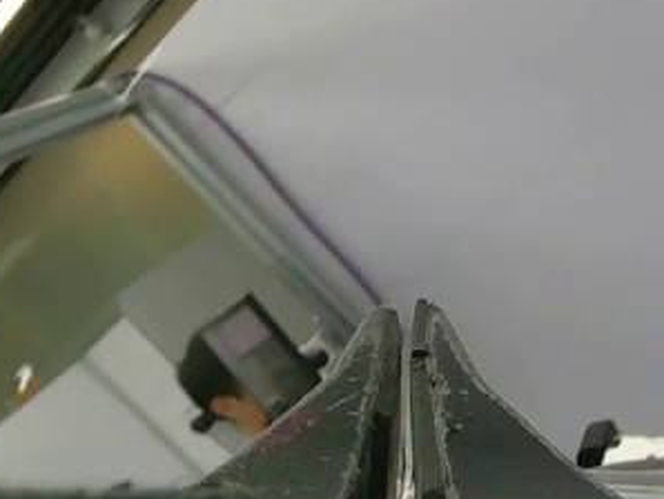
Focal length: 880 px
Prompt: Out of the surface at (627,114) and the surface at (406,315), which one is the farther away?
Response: Measured from the camera, the farther of the surface at (627,114) and the surface at (406,315) is the surface at (406,315).

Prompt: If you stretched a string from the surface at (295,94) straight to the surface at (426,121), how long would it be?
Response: As the crow flies, the surface at (295,94) to the surface at (426,121) is 138 millimetres.

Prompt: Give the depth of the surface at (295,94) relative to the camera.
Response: The range from the camera to the surface at (295,94) is 890 millimetres.

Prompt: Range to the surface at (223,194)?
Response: From the lens, the surface at (223,194) is about 931 millimetres away.

